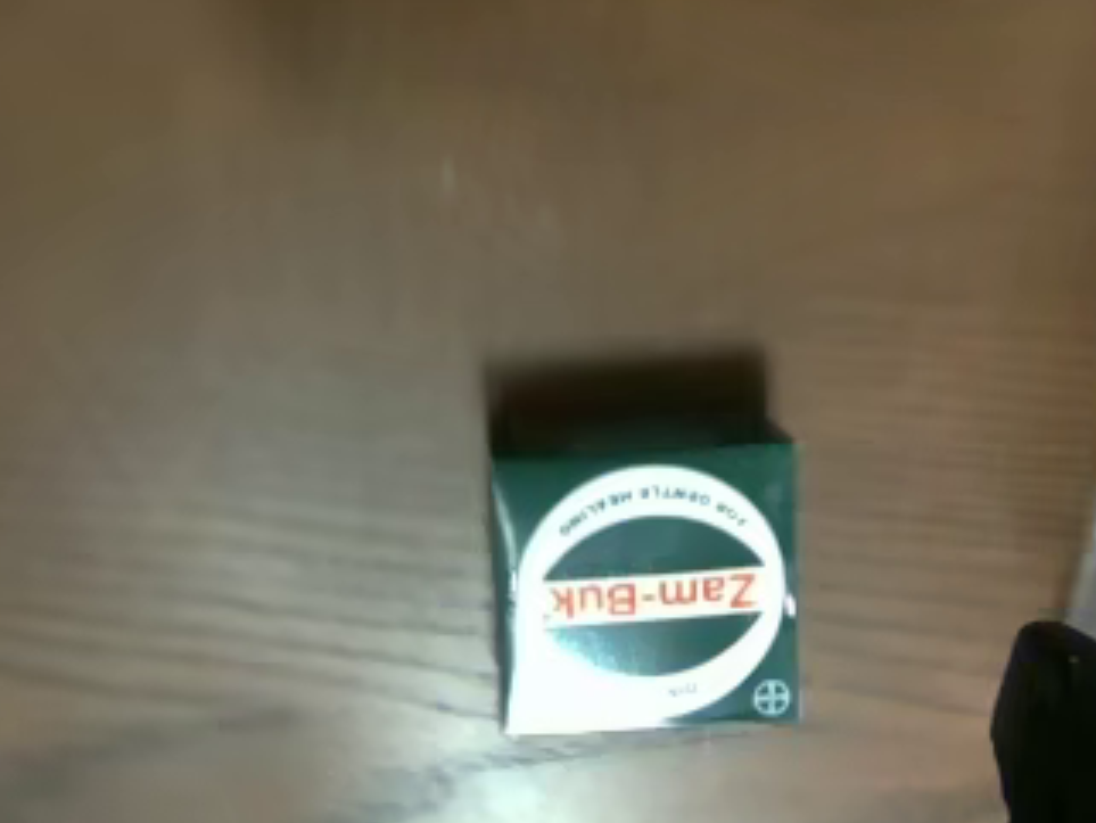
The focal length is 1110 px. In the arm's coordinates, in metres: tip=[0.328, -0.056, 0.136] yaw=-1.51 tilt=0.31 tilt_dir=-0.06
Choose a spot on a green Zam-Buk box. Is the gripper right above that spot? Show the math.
Green Zam-Buk box: at (647, 534)
Spot straight below the gripper: (415, 348)
Gap right in the image ≈ 0.047 m
Gap up in the image ≈ -0.034 m
Image right, in the arm's axes = (cos(yaw), sin(yaw)) = (cos(-1.51), sin(-1.51)) = (0.061, -0.998)
Image up, in the arm's axes = (-sin(yaw), cos(yaw)) = (0.998, 0.061)
Move = gap right · image right + gap up · image up = 0.047 · (0.061, -0.998) + (-0.034) · (0.998, 0.061) = (-0.031, -0.049) m
New position = tip + move = (0.328, -0.056) + (-0.031, -0.049) = (0.297, -0.105) m
Length of the move = √((-0.031)² + (-0.049)²) = 0.058 m
Lined up (within 0.02 m)? 0.058 ≥ 0.02, so no
